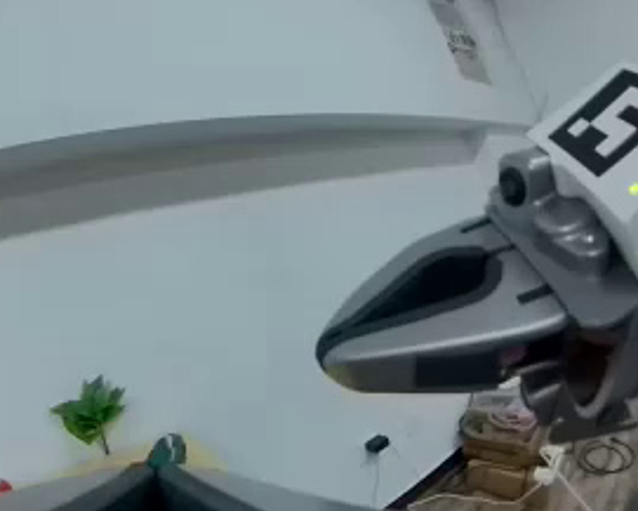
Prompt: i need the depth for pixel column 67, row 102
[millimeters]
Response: 590

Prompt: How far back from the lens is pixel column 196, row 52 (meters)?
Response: 0.817

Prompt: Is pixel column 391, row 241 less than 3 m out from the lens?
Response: yes

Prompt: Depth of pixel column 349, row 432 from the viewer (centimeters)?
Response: 120.7

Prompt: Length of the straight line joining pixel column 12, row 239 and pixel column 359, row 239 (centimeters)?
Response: 107.3

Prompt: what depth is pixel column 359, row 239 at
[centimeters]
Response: 130.1

